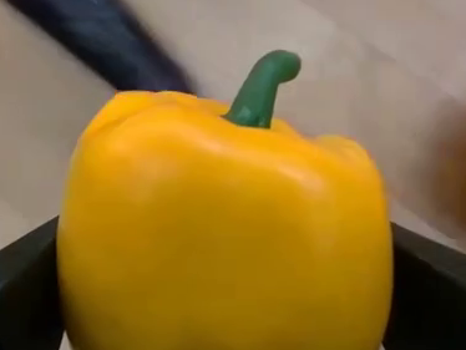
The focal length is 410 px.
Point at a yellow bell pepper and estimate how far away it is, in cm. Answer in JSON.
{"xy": [224, 258], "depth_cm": 6.6}
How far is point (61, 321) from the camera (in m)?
0.086
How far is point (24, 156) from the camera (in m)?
0.239
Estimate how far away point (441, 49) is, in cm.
17.0
